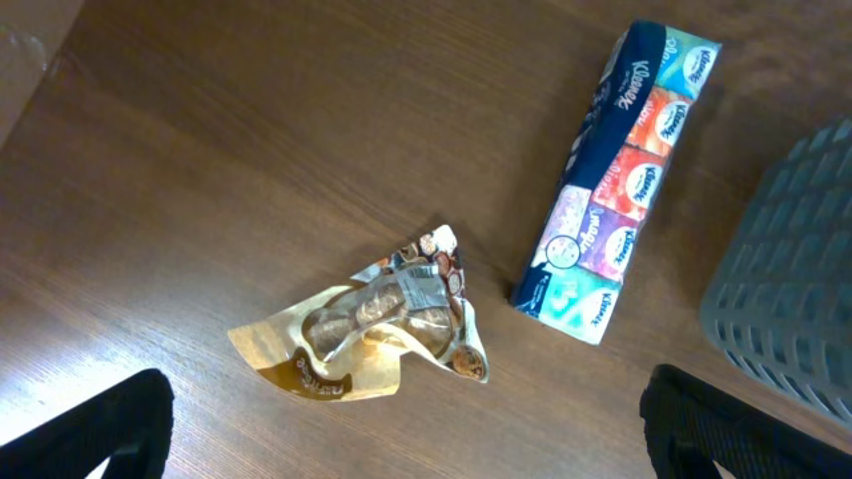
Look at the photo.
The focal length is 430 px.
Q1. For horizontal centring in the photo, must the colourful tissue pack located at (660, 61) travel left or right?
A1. Left

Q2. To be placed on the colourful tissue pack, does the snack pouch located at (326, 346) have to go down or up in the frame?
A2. Up

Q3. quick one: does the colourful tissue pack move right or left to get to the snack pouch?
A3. Left

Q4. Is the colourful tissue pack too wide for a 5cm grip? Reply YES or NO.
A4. YES

